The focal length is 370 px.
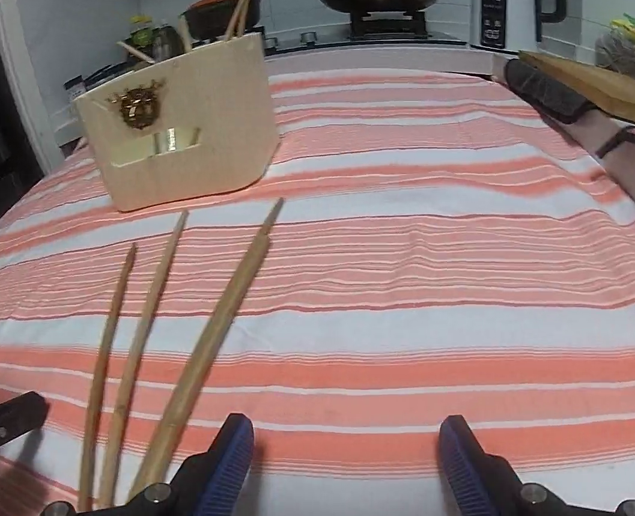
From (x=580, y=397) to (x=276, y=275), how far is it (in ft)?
0.540

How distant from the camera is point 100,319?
0.662 feet

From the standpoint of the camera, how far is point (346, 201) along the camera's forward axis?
25.5 centimetres

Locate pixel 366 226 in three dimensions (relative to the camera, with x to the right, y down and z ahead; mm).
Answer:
(30, -20, 228)

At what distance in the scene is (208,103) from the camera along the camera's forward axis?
25.5 centimetres

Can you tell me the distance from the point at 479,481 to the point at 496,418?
0.053 metres

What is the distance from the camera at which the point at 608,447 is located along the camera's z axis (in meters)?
0.094

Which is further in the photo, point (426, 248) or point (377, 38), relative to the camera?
point (377, 38)

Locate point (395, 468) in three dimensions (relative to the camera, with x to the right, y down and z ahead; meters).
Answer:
(0.027, 0.073, 0.111)

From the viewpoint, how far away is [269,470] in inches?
4.64

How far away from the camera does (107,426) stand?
0.462 feet

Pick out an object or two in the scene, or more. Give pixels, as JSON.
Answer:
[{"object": "wooden board", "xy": [627, 95]}, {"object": "orange-lidded pot", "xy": [225, 7]}]

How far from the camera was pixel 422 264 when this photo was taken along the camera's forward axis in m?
0.192

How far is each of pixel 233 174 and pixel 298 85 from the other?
372mm

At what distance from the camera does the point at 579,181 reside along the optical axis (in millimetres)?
239

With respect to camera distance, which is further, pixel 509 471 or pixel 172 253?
pixel 172 253

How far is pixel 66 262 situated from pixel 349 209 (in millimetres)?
247

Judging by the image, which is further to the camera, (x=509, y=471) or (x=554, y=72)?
(x=554, y=72)
